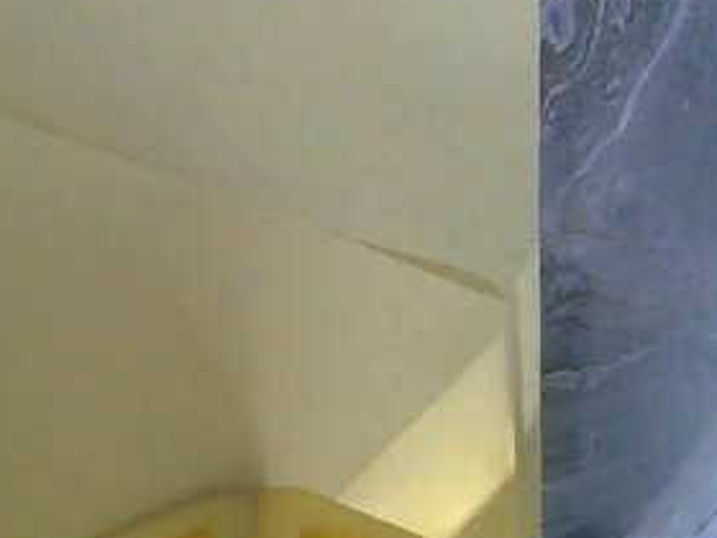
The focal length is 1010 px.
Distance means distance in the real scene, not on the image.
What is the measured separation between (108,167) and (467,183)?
0.141 feet

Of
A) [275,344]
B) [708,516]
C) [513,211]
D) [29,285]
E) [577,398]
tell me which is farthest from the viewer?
[708,516]

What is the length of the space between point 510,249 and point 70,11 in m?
0.062

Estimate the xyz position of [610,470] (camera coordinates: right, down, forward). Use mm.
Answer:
(36, 28, 153)

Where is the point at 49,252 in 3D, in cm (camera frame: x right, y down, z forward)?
(-2.1, -0.1, 6.8)

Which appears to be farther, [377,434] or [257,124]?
[377,434]

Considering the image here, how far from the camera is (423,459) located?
0.112 metres

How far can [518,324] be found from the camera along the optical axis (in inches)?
4.64

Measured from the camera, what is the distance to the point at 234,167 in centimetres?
7.8

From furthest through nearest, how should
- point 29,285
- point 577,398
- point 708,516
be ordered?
point 708,516 > point 577,398 > point 29,285

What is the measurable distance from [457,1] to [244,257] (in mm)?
31

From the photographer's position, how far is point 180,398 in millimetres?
82

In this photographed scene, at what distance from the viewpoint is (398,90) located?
8.9 cm

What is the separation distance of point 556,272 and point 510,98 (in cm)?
2.8

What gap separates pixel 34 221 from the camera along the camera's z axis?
0.217 ft

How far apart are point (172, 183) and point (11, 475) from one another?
0.024m

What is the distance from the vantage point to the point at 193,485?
0.284 feet

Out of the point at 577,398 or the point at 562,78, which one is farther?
the point at 577,398

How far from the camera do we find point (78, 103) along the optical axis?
6.6cm

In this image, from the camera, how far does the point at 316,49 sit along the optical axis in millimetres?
80

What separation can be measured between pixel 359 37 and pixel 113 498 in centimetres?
4.3

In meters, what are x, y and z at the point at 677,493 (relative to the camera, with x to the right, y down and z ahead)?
(0.051, 0.036, 0.175)
